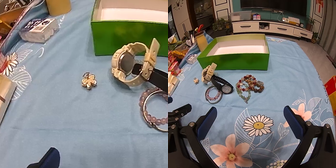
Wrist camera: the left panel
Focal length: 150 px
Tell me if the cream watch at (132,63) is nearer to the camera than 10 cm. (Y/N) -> N
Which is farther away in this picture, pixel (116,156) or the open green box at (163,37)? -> The open green box at (163,37)
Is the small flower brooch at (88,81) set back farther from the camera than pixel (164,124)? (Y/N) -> Y
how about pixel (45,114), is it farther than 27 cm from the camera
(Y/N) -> N
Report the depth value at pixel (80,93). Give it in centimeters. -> 22.1 cm
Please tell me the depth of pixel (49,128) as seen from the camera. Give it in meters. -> 0.197 m
